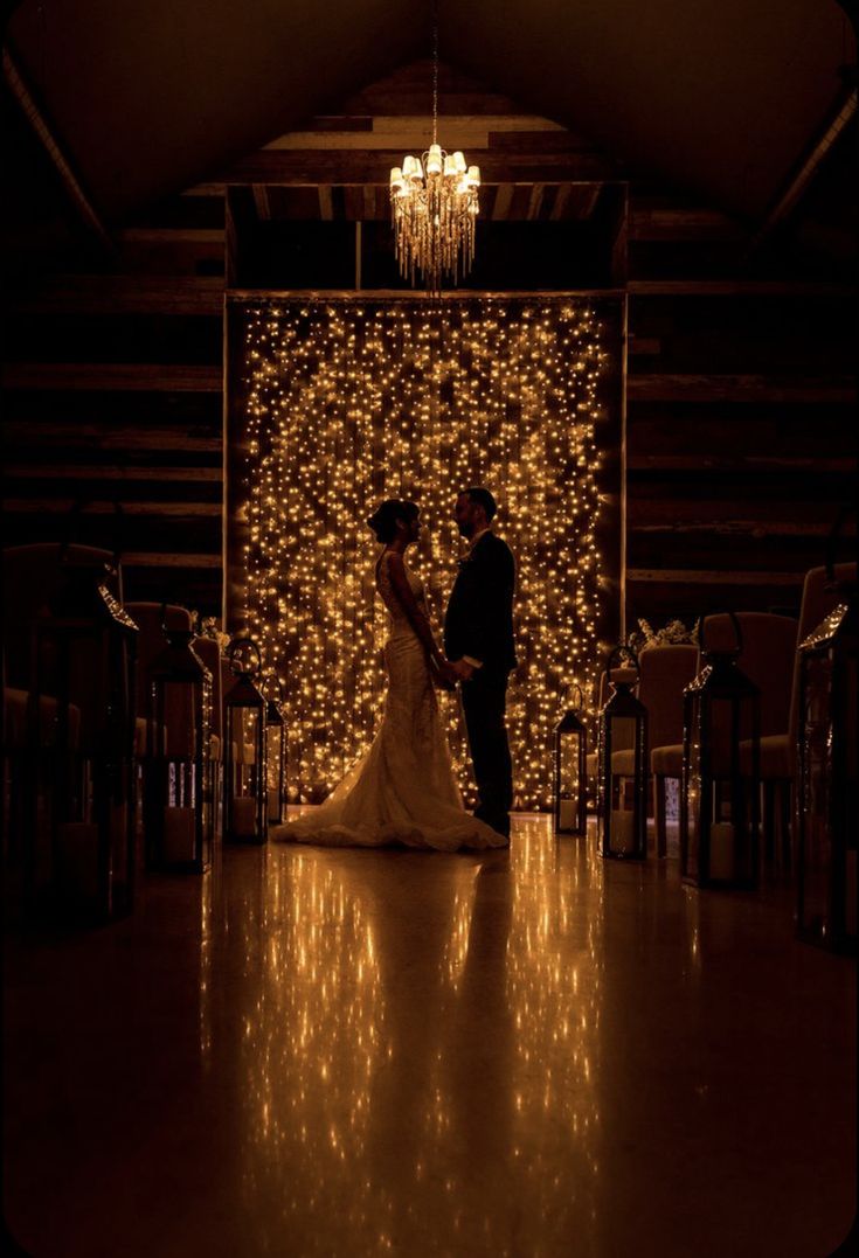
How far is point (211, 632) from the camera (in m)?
7.590
